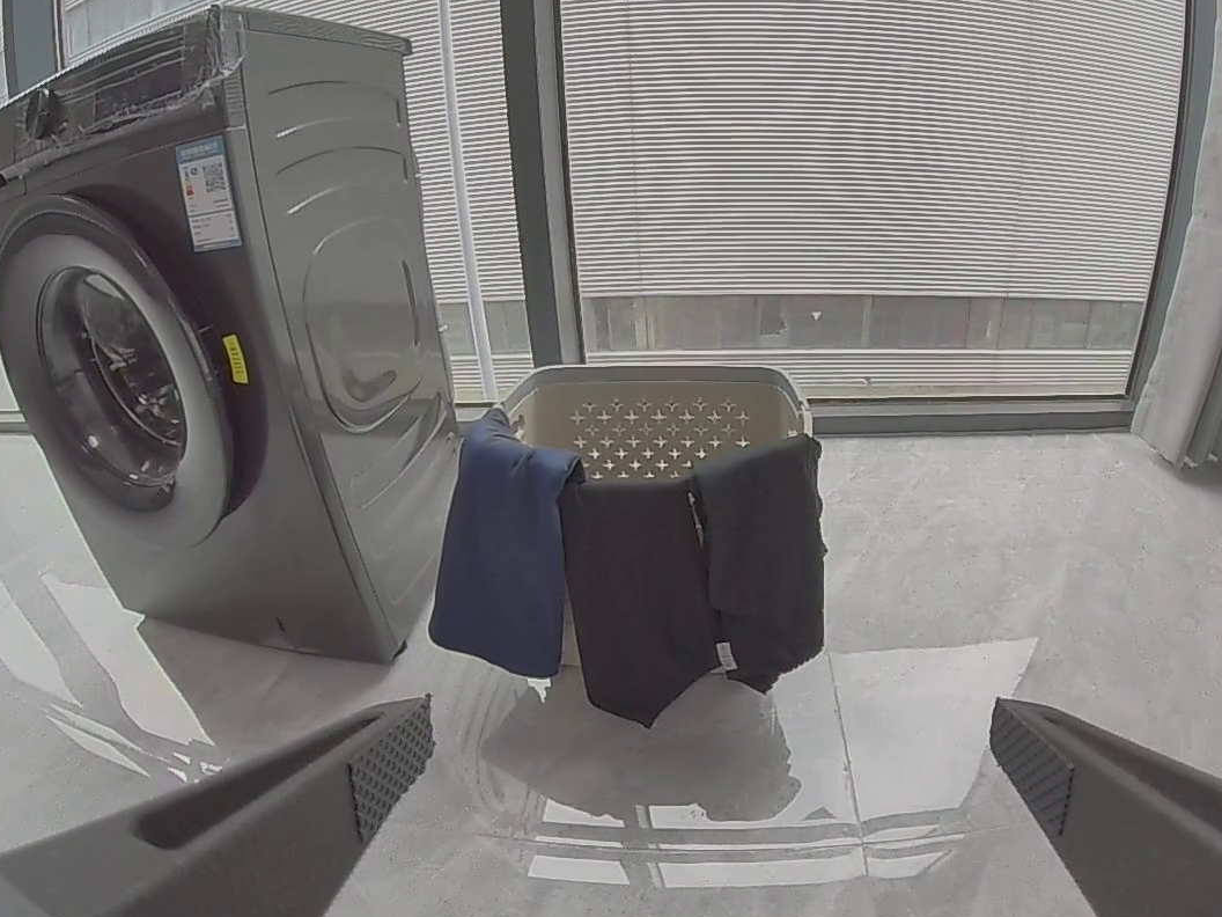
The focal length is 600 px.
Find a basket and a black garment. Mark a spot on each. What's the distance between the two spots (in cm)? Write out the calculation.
Basket: at (628, 419), depth ≈ 87.1 cm
Black garment: at (751, 493), depth ≈ 59.7 cm
Gap in the image plane ≈ 16.6 cm
Depth gap = 87.1 - 59.7 = 27.4 cm
Straight-line distance = sqrt(gap in the image plane^2 + depth gap^2) = sqrt(16.6^2 + 27.4^2) = 32.0 cm
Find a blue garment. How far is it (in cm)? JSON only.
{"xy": [498, 604], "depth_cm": 65.6}
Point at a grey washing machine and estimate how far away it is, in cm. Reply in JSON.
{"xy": [197, 215], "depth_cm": 48.3}
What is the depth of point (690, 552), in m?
0.631
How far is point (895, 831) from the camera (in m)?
0.551
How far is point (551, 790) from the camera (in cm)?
61.1
